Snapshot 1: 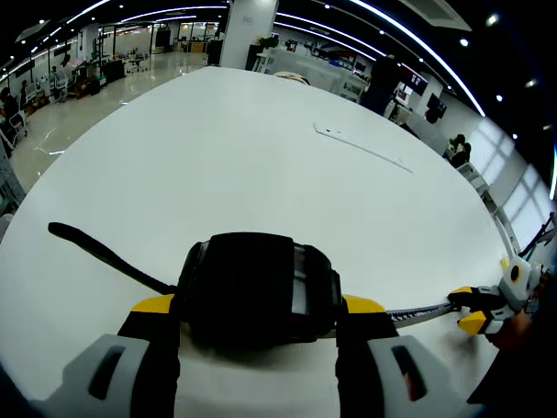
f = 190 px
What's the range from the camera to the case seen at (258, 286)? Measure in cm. 6.7 cm
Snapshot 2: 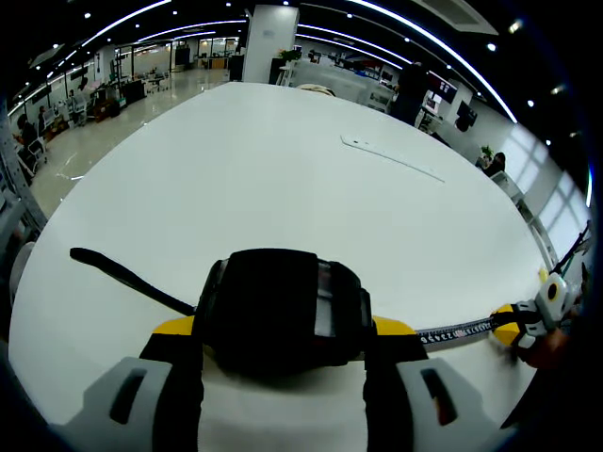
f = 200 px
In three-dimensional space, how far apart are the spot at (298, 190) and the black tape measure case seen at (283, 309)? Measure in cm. 18.5 cm
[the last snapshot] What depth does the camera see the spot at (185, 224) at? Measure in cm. 17.0 cm
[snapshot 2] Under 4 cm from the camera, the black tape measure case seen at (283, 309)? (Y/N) N
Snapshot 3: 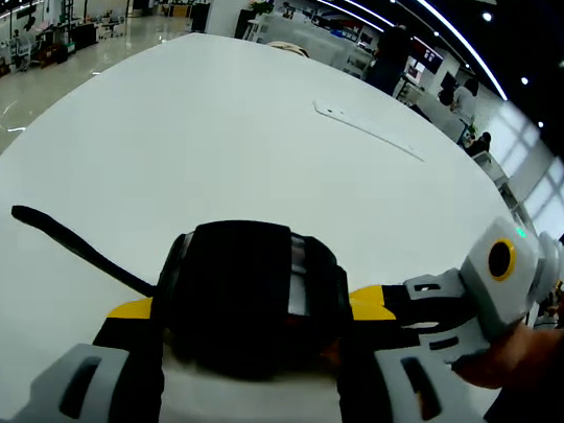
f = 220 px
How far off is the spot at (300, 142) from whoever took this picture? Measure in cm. 27.9 cm
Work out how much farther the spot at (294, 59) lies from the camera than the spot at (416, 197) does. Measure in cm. 34.8 cm
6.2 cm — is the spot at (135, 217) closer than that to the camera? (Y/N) N
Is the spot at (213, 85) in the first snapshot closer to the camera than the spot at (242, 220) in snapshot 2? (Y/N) N
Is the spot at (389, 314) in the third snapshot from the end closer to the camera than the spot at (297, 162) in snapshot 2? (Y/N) Y
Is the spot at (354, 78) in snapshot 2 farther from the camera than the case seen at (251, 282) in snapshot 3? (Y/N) Y
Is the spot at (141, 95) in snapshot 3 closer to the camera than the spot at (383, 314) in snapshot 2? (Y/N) N
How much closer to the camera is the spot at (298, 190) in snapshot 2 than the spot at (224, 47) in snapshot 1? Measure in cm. 323.6 cm
